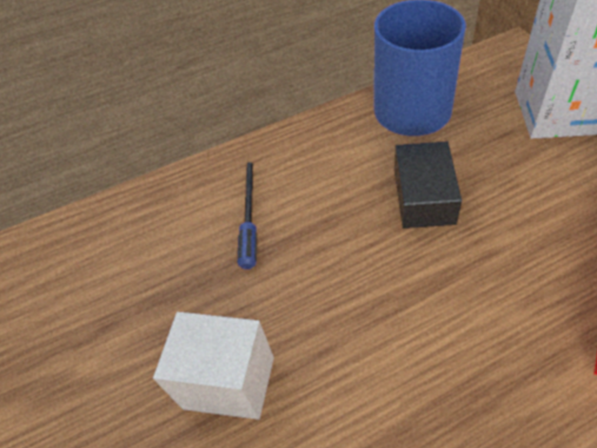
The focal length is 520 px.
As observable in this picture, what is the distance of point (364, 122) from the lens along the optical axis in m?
0.547

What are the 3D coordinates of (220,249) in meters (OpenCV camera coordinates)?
(-0.068, 0.023, 0.466)

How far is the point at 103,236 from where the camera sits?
1.612ft

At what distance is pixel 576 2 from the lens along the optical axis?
1.305ft

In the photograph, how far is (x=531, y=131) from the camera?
0.502 metres

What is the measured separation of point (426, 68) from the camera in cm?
46.5

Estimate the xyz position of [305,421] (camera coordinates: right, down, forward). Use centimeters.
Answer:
(0.5, 14.2, 36.2)

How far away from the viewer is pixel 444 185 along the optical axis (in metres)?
0.437

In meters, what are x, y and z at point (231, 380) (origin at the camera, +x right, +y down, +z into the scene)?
(-0.042, 0.099, 0.324)

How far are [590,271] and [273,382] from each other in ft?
0.895

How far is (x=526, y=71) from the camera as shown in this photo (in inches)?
20.14

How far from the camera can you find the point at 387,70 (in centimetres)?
48.3

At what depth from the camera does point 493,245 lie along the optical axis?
1.425 ft
